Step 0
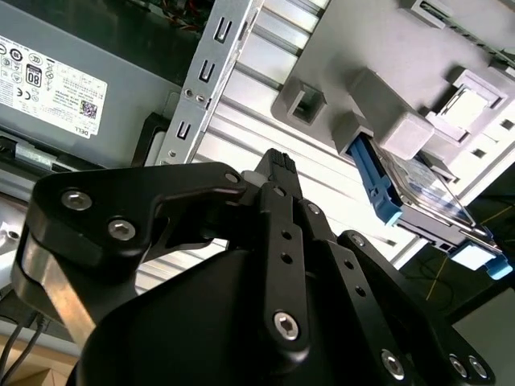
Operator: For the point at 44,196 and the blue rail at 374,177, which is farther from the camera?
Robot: the blue rail at 374,177
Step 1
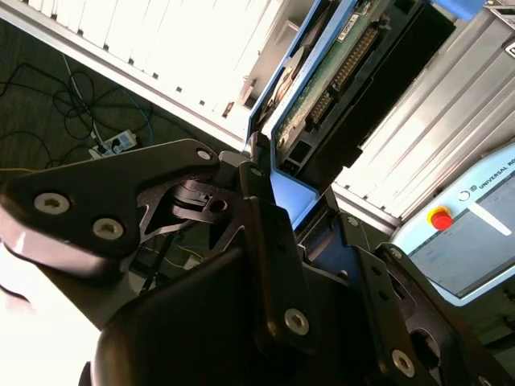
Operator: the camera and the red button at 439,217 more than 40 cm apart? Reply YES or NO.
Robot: YES
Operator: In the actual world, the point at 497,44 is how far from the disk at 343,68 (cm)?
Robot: approximately 45.0 cm
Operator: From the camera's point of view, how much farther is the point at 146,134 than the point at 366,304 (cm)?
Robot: approximately 133.2 cm
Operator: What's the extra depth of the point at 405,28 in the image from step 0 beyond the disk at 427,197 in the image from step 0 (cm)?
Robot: approximately 4.1 cm
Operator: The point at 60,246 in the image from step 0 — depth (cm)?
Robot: approximately 6.9 cm
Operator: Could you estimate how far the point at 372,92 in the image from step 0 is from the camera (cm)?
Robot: approximately 27.9 cm
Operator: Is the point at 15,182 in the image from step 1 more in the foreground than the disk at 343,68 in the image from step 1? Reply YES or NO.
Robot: YES
